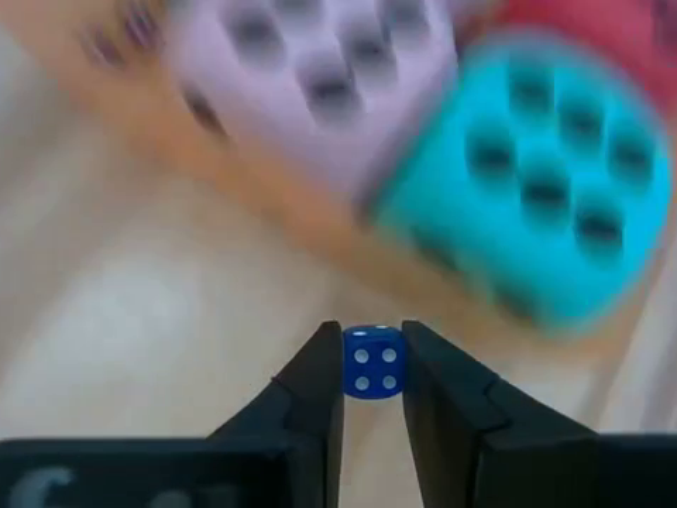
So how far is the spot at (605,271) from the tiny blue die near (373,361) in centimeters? 7.8
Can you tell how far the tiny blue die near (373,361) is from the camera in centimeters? 10.2
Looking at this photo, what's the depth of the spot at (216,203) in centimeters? 20.2
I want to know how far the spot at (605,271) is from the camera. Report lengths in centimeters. 13.2
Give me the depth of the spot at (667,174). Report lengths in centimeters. 14.4
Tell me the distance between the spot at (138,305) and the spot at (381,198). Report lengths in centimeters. 11.0
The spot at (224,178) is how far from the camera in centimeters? 20.3
